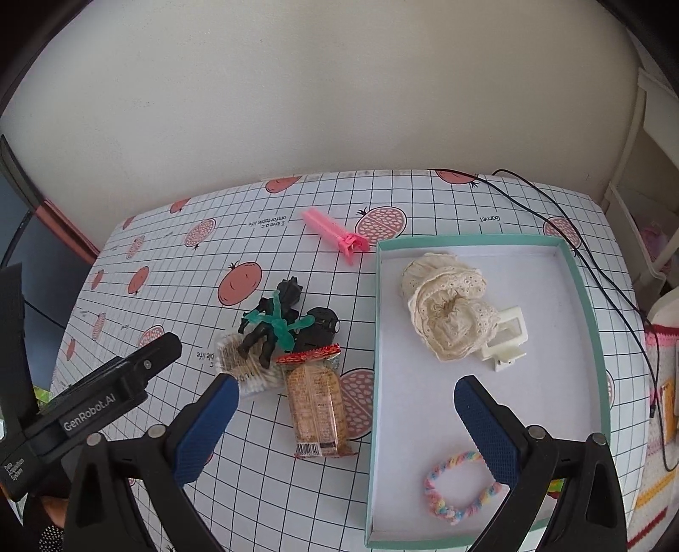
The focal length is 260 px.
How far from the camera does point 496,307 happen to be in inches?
9.19

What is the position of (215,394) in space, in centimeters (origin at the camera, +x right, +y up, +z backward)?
(-4.8, -3.6, -8.5)

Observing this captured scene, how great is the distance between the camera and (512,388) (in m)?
0.19

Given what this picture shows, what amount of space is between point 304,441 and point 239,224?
343mm

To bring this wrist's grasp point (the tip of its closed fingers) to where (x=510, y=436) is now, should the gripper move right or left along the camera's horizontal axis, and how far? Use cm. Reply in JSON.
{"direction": "right", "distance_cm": 5.0}

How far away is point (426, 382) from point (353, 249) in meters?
0.17

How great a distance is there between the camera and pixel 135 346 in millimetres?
329

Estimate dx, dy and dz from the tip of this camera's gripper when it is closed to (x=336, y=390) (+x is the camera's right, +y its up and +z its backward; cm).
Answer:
(-0.7, -3.8, -7.4)

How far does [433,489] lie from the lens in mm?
166

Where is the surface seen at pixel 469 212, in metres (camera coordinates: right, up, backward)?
(0.164, 0.114, -0.300)

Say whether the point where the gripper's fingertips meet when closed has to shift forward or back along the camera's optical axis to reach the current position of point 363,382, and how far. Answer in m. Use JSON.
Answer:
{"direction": "forward", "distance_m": 0.106}

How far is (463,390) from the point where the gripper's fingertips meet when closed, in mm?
59

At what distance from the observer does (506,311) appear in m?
0.20

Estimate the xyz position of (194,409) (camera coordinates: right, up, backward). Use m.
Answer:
(-0.052, -0.038, -0.075)

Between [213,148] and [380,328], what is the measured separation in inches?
20.77

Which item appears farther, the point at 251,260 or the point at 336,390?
the point at 251,260

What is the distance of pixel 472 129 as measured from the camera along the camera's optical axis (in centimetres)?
32.6

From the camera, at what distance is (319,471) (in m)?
0.20

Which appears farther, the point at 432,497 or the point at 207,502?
the point at 207,502

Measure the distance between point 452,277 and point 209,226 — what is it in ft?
1.36

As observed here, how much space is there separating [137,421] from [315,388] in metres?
0.31

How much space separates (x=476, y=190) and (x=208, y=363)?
42.7 cm

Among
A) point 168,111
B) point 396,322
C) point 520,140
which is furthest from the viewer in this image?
point 168,111

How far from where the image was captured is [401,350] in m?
0.24

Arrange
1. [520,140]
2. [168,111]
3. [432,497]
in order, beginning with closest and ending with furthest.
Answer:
[432,497] < [520,140] < [168,111]

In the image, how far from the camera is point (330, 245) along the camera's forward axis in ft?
1.06

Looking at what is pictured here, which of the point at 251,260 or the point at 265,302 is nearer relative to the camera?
the point at 265,302
